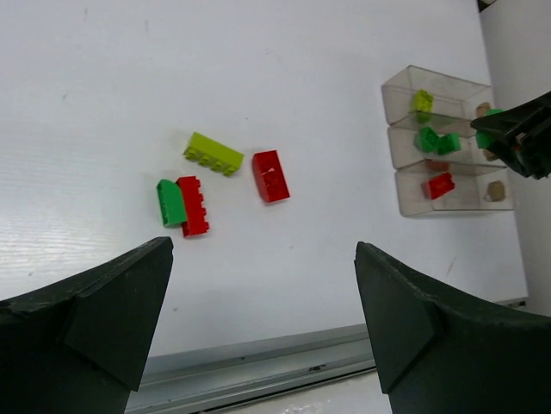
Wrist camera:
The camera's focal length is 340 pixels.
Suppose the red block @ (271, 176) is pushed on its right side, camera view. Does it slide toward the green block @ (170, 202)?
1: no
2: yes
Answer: 2
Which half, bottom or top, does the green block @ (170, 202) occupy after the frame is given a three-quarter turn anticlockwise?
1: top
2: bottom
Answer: 1
